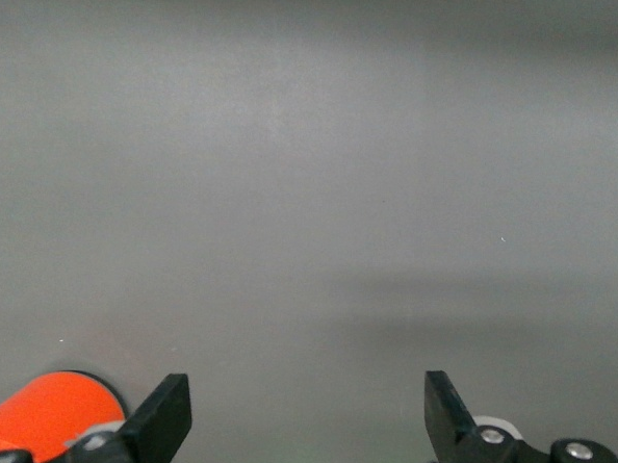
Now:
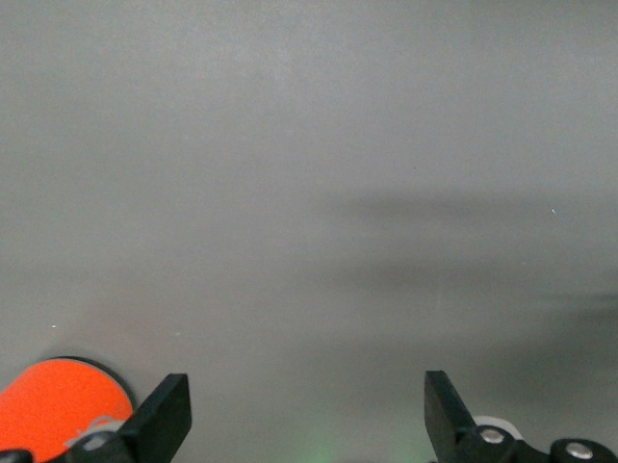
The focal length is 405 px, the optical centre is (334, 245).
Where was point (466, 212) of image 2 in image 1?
[429, 240]
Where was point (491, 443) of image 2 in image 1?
on the gripper
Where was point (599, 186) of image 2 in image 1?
[540, 219]
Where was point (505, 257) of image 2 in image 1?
[464, 280]
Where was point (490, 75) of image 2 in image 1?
[443, 127]
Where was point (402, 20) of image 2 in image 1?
[370, 85]
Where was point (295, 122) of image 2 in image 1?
[285, 162]
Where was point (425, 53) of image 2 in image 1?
[389, 110]
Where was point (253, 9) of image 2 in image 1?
[253, 75]
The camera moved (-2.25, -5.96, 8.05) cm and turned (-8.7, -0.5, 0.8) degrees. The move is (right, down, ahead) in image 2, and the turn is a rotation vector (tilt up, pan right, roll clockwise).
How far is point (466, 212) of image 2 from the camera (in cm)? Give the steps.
Match in image 1: (429, 240)
Lens distortion: small
Corrected for the turn = (429, 240) rotated by (8.7, 0.5, -0.8) degrees = (434, 176)
Parallax in y = 176 − 212 = -36 px
Pixels from centre = 176 − 245 = -69 px
Depth = (focal length × move down − pixels from centre × move ahead) / parallax = (405 × (-5.96) − (-69) × 8.05) / (-36) = (-2413.8 − (-555.45)) / (-36) = -1858.35 / (-36) = 51.6 cm
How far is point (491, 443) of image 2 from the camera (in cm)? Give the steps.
Match in image 1: it moves with the camera, so can't triangulate
Depth by eye ≈ 10.2 cm
